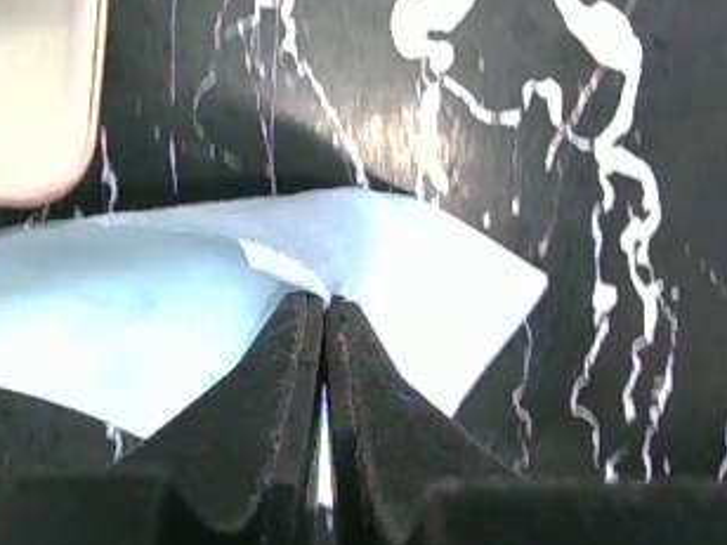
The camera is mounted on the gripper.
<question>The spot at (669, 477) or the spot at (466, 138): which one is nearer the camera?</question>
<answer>spot at (466, 138)</answer>
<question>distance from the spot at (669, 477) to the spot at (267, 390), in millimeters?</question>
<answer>213</answer>
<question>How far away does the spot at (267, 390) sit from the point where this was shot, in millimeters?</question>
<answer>101</answer>
